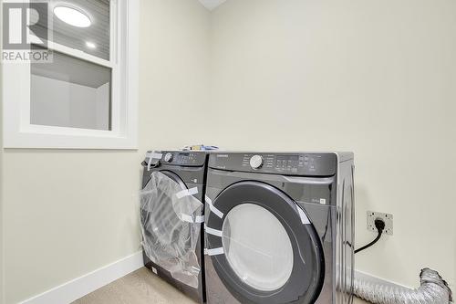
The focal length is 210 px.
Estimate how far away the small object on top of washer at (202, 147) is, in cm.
140.6
